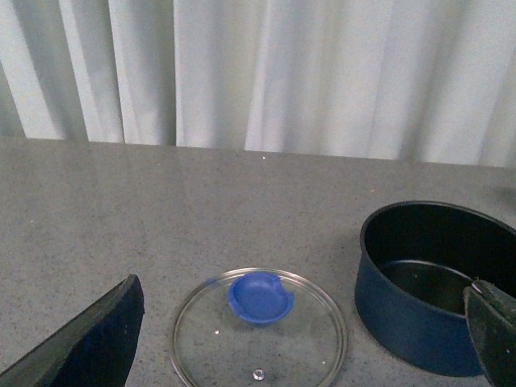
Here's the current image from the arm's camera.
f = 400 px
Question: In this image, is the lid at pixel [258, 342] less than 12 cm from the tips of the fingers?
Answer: no

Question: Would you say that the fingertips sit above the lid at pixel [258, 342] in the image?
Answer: yes

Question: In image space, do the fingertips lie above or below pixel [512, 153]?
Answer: below

